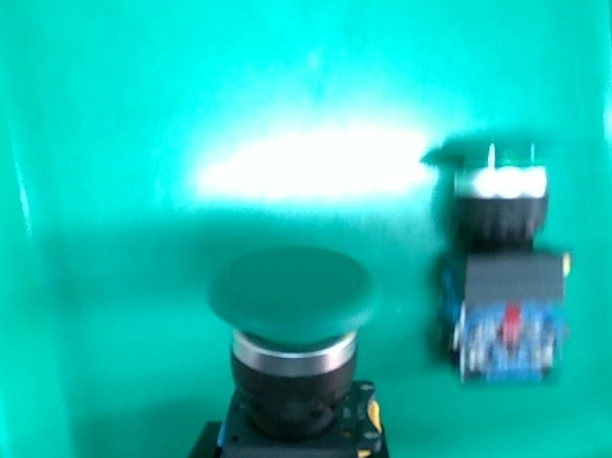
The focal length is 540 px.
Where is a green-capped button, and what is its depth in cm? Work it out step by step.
Pixel: (290, 295)
Endpoints: (209, 295), (375, 295)
Span in the image = 375 − 209 = 166 px
Real span ≈ 3.9 cm
Depth = focal length × real span / span in the image = 540 × 3.9 / 166 = 12.7 cm
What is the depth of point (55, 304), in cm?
19.0
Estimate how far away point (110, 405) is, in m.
0.195
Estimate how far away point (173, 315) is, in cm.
19.3
